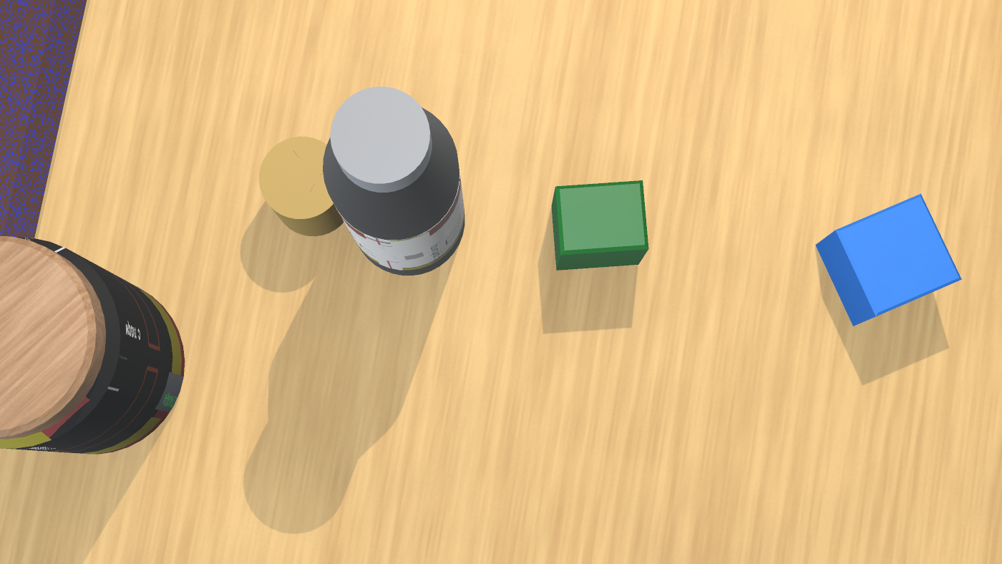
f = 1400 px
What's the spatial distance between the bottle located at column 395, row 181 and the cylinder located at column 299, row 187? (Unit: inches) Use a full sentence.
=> Measured in 3D, the distance from the bottle located at column 395, row 181 to the cylinder located at column 299, row 187 is 4.4 in.
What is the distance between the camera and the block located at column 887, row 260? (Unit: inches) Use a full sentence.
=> The distance from the camera to the block located at column 887, row 260 is 20.5 in.
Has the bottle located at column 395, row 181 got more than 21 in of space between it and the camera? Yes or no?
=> No
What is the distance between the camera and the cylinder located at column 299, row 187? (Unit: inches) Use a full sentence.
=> By my estimate, the cylinder located at column 299, row 187 is 20.6 in from the camera.
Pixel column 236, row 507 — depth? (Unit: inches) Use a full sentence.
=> The distance from the camera to pixel column 236, row 507 is 21.4 in.
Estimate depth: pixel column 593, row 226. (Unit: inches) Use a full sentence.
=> Pixel column 593, row 226 is at a depth of 20.4 in.
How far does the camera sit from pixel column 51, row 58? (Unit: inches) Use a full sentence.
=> In camera coordinates, pixel column 51, row 58 has a depth of 50.4 in.
